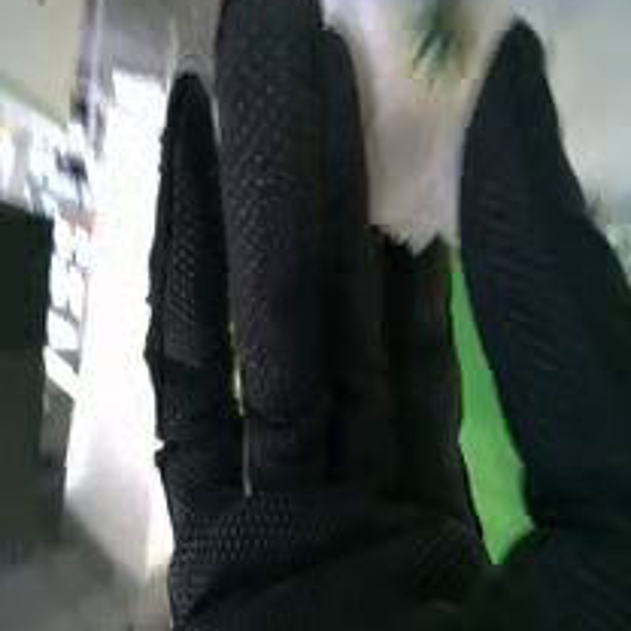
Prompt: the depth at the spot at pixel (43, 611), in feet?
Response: 8.5 feet

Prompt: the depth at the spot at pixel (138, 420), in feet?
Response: 9.8 feet

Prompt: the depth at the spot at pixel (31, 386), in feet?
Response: 2.1 feet

